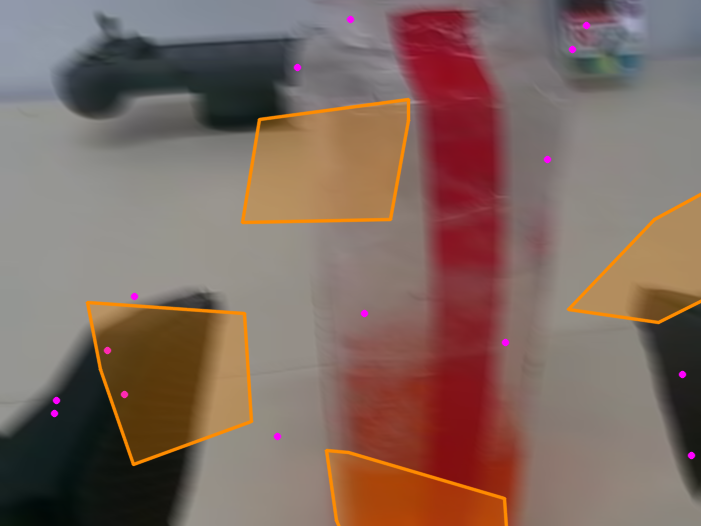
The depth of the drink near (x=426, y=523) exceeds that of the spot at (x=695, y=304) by 2.1 inches.
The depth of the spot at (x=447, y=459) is 5.2 inches.
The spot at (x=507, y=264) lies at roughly 4.3 inches from the camera.
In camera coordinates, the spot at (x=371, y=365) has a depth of 4.6 inches.
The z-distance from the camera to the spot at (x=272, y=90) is 17.5 inches.
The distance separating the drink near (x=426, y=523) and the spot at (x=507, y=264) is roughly 2.7 inches.
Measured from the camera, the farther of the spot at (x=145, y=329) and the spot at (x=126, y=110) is the spot at (x=126, y=110).
